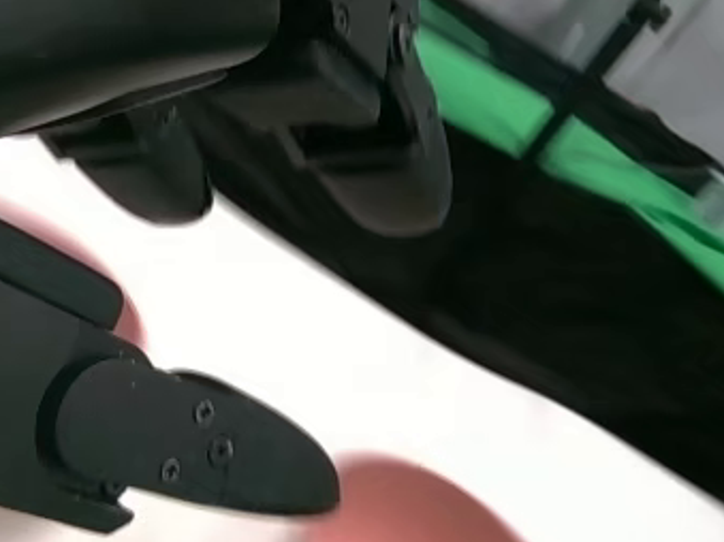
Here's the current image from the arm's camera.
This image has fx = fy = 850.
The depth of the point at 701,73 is 157.3cm.
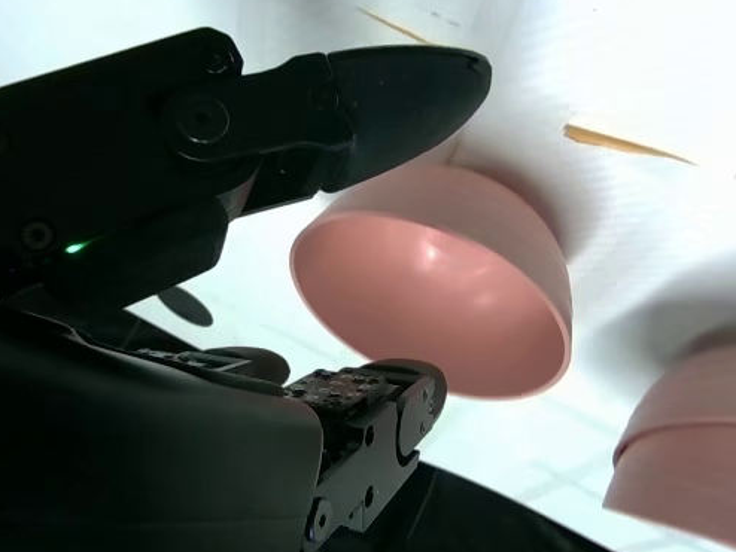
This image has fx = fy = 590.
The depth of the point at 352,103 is 8.9cm.
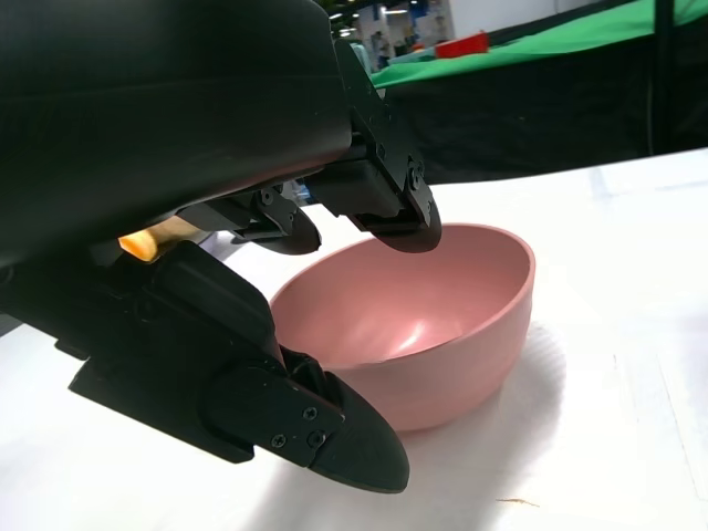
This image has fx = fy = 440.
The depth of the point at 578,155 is 72.5cm.
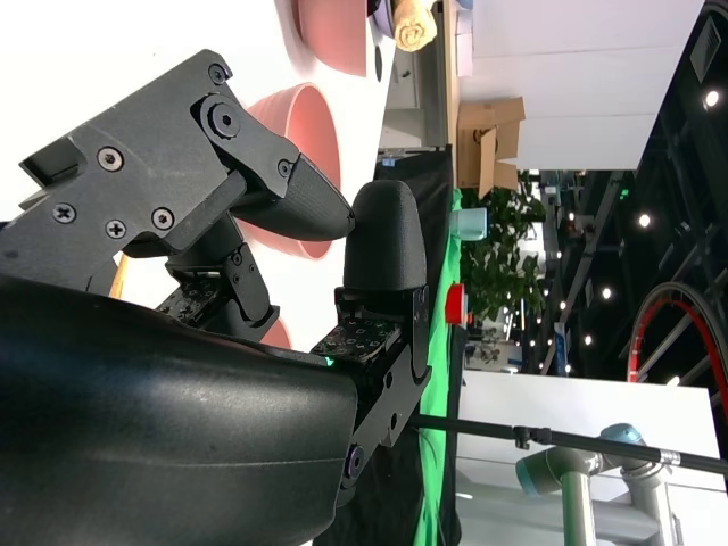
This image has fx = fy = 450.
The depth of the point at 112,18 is 20.4cm.
